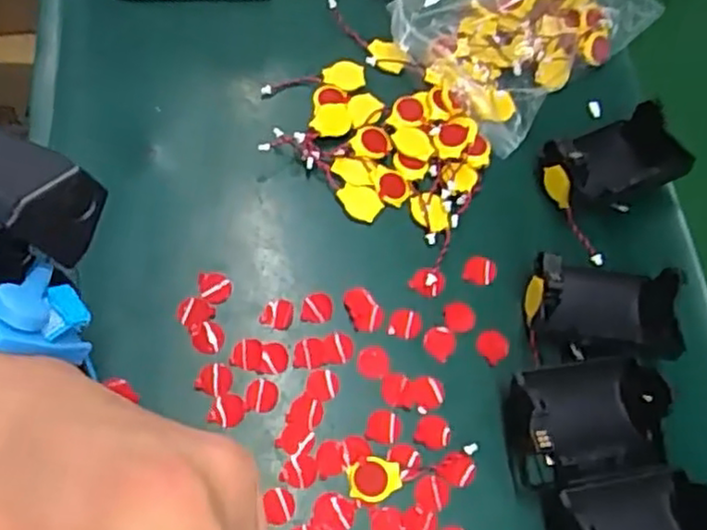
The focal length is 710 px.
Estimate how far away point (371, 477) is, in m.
0.323
